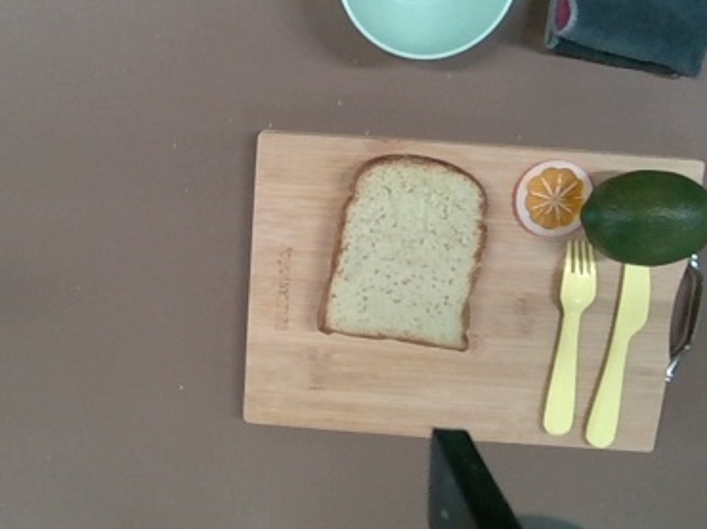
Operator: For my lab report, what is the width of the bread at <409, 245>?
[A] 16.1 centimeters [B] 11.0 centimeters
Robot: [B] 11.0 centimeters
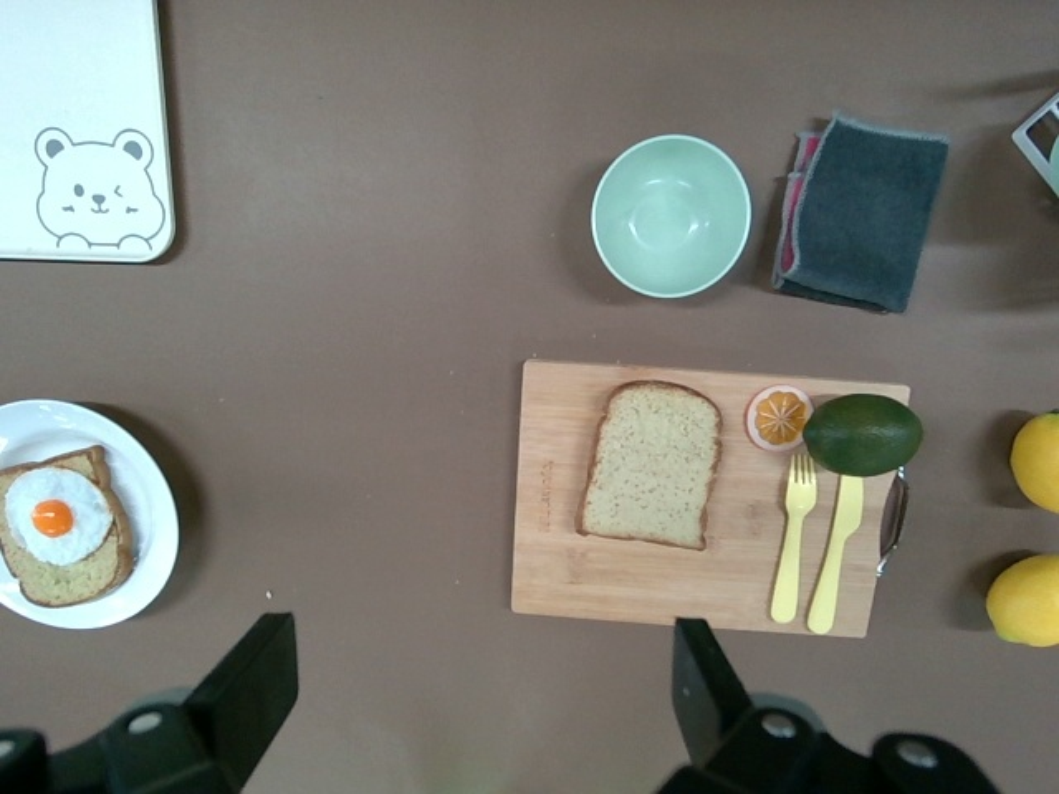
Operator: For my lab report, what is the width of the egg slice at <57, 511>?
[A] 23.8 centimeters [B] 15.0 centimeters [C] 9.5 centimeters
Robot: [C] 9.5 centimeters
